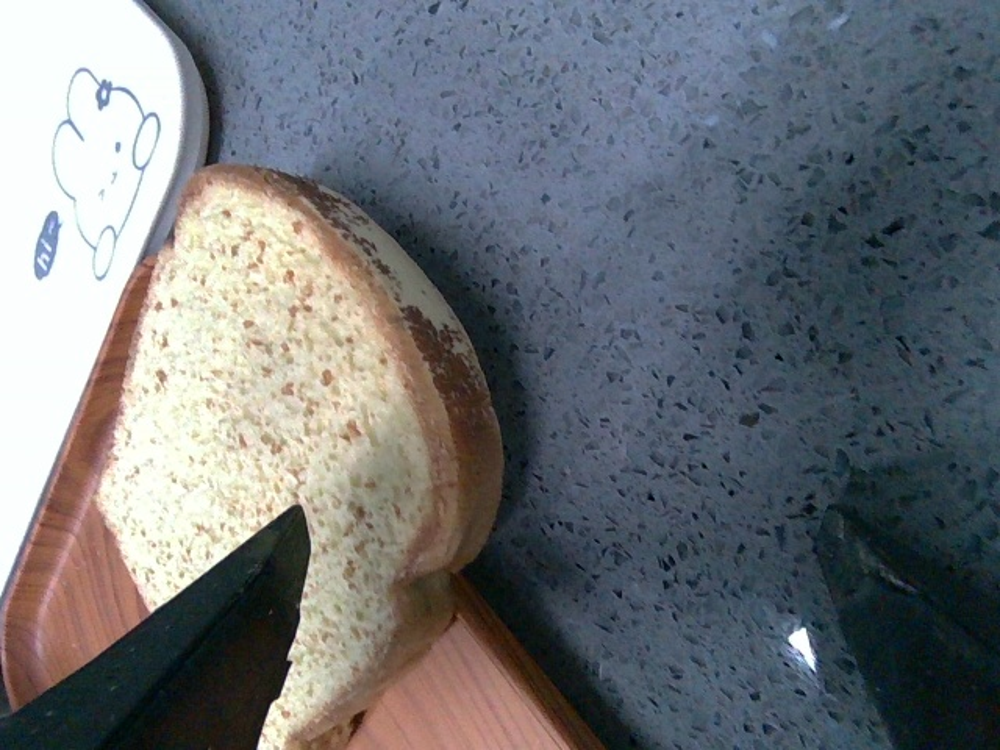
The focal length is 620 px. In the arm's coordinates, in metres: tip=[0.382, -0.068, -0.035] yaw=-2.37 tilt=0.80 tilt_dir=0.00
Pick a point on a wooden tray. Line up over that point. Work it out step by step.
Wooden tray: pixel (477, 694)
Where the gripper would land: (618, 499)
Gap right in the image ≈ -0.032 m
Gap up in the image ≈ -0.047 m
Image right, in the arm's axes = (cos(yaw), sin(yaw)) = (cos(-2.37), sin(-2.37)) = (-0.717, -0.697)
Image up, in the arm's axes = (-sin(yaw), cos(yaw)) = (0.697, -0.717)
Move = gap right × image right + gap up × image up = -0.032 × (-0.717, -0.697) + (-0.047) × (0.697, -0.717) = (-0.010, 0.056) m
Target = tip + move = (0.382, -0.068) + (-0.010, 0.056) = (0.372, -0.012) m
Distance to move = √((-0.010)² + 0.056²) = 0.057 m
Lined up before moving (within 0.02 m)? 0.057 ≥ 0.02, so no
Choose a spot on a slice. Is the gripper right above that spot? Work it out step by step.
Slice: pixel (303, 371)
Where the gripper would land: (618, 499)
Gap right in the image ≈ -0.046 m
Gap up in the image ≈ 0.024 m
Image right, in the arm's axes = (cos(yaw), sin(yaw)) = (cos(-2.37), sin(-2.37)) = (-0.717, -0.697)
Image up, in the arm's axes = (-sin(yaw), cos(yaw)) = (0.697, -0.717)
Move = gap right × image right + gap up × image up = -0.046 × (-0.717, -0.697) + 0.024 × (0.697, -0.717) = (0.050, 0.015) m
Target = tip + move = (0.382, -0.068) + (0.050, 0.015) = (0.432, -0.053) m
Distance to move = √(0.050² + 0.015²) = 0.052 m
Lined up (within 0.02 m)? 0.052 ≥ 0.02, so no
